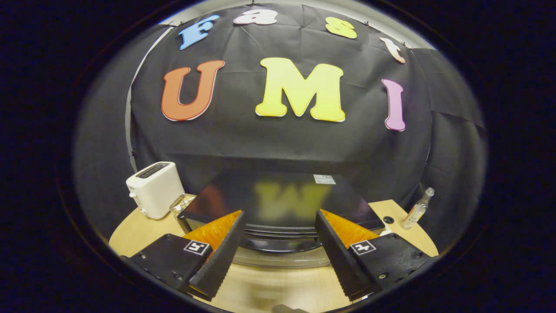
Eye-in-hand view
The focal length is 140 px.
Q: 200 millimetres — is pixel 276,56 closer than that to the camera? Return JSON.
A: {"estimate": false}
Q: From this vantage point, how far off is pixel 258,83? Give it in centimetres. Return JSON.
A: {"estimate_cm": 47.8}
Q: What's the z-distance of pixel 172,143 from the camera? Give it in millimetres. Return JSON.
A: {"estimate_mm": 491}
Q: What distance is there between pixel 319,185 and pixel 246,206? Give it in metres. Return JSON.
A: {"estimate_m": 0.170}
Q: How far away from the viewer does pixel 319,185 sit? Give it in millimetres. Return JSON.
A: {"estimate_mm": 301}
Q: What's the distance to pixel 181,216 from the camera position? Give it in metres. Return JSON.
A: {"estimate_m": 0.155}
